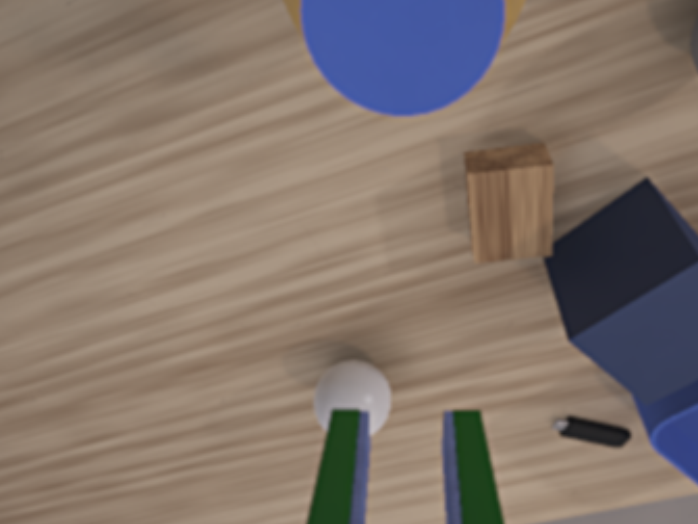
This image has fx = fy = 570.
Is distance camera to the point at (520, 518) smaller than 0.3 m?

no

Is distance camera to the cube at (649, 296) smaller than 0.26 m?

yes

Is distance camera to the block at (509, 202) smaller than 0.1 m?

no

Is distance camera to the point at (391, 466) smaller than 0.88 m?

yes

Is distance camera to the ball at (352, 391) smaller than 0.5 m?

yes

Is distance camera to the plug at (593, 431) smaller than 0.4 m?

yes

